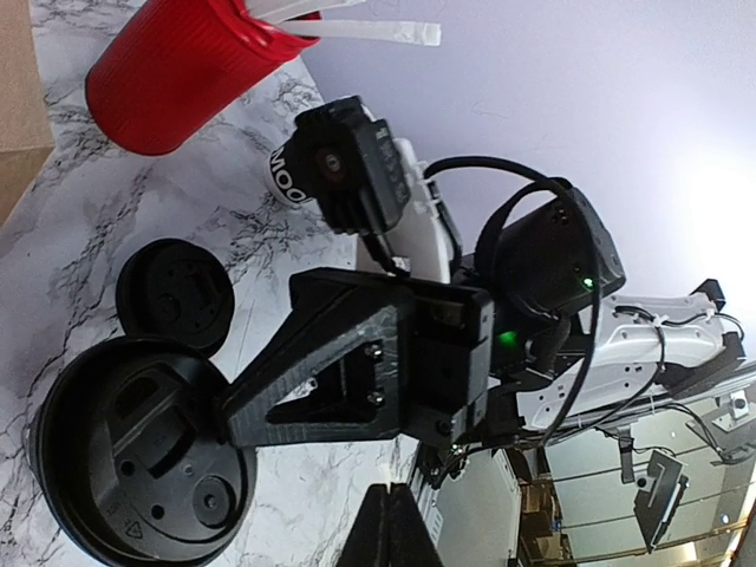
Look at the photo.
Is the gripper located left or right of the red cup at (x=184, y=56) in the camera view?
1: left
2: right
2
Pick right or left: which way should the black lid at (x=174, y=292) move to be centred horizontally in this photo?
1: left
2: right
2
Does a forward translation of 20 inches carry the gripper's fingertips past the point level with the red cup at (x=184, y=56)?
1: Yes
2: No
1
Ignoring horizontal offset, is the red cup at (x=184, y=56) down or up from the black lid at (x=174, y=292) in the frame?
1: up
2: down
1
